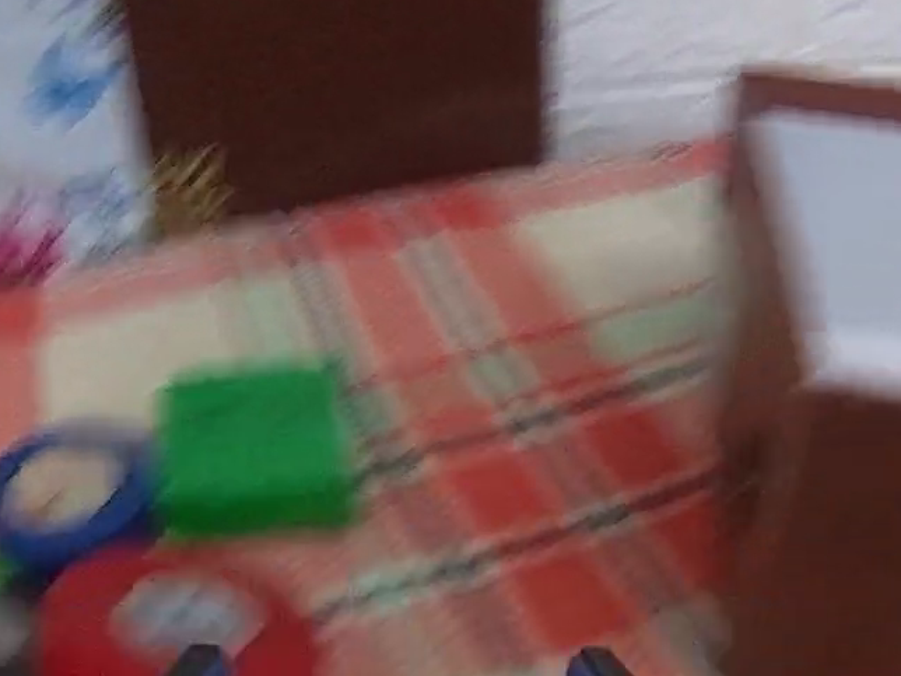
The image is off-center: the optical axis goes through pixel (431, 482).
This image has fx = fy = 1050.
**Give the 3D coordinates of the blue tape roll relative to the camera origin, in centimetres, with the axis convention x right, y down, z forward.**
(-10.2, 3.4, 28.2)

